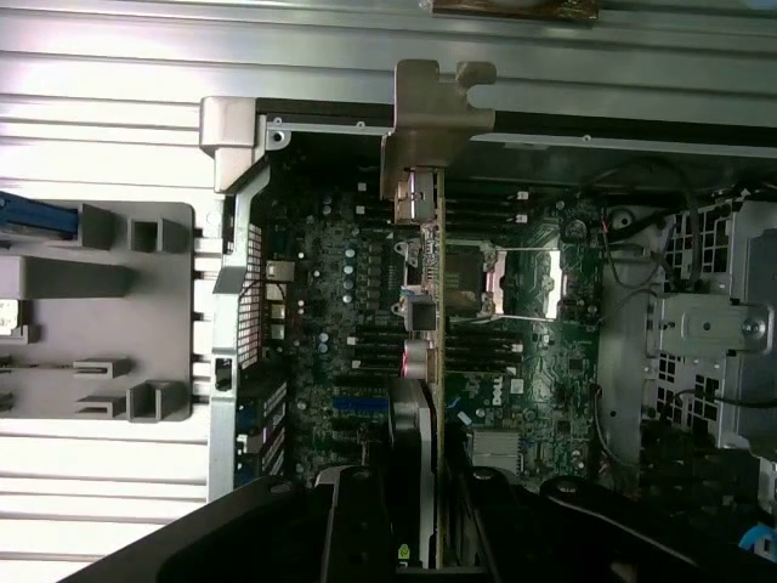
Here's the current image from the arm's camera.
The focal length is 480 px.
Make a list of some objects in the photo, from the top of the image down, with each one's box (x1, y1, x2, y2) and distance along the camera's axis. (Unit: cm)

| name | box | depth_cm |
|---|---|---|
| green motherboard | [262, 169, 603, 488] | 44.2 |
| blue plastic part | [0, 191, 79, 238] | 35.1 |
| blue plastic part | [333, 397, 388, 412] | 44.0 |
| blue plastic part | [236, 406, 257, 434] | 32.8 |
| blue plastic part | [234, 462, 256, 488] | 32.6 |
| blue plastic part | [738, 525, 777, 562] | 36.6 |

